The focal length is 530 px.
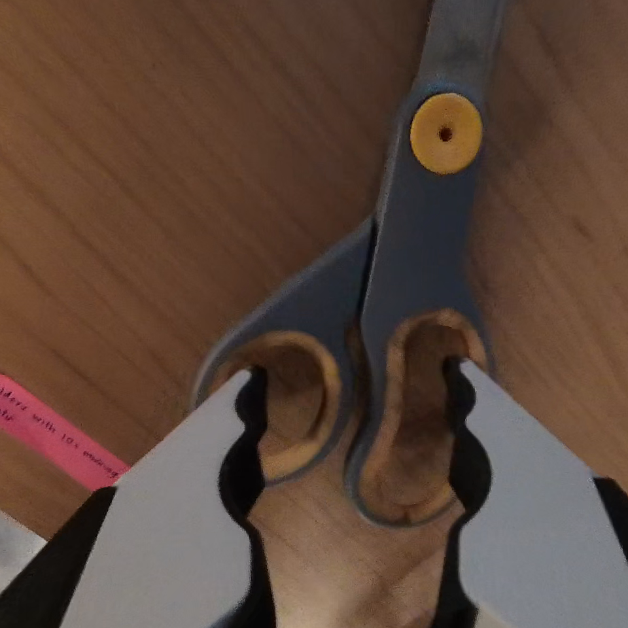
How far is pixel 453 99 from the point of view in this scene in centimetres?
12.7

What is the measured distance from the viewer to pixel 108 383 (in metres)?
0.166

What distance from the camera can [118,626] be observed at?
65mm

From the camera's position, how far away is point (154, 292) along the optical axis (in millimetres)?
158

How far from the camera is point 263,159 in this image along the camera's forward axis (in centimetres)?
14.7

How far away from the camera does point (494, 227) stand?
0.147 meters

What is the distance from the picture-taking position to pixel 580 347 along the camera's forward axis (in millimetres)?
153

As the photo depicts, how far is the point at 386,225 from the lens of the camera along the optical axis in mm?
137

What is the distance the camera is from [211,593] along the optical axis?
68 millimetres
